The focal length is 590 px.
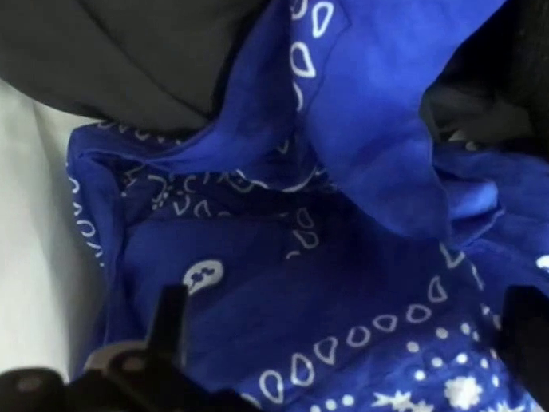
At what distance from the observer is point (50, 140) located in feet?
0.792

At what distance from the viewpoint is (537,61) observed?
7.73 inches

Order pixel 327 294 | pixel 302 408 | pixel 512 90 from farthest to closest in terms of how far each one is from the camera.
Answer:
1. pixel 512 90
2. pixel 327 294
3. pixel 302 408

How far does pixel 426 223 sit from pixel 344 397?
2.13 inches

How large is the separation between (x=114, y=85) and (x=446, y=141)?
0.128 meters

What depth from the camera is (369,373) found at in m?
0.158

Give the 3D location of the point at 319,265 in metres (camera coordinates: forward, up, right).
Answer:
(0.185, -0.019, 0.014)

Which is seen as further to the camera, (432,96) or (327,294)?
(432,96)

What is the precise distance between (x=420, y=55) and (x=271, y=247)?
0.074m

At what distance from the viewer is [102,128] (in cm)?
20.0

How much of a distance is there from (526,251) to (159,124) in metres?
0.135

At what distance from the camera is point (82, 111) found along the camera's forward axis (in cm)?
19.3

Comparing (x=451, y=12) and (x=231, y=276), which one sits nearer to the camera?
(x=451, y=12)

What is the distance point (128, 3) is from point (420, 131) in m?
0.088

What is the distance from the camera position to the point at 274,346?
16.8 cm

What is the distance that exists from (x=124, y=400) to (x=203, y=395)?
18 mm

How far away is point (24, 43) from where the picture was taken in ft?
0.576

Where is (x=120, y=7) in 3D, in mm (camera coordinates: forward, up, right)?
(155, 53, -41)

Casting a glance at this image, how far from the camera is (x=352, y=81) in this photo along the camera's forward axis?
163 millimetres

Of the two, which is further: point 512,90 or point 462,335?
point 512,90

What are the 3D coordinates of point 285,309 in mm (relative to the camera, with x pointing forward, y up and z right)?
(176, -31, 3)

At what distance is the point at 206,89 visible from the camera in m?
0.172

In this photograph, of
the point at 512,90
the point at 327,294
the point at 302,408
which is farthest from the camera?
the point at 512,90
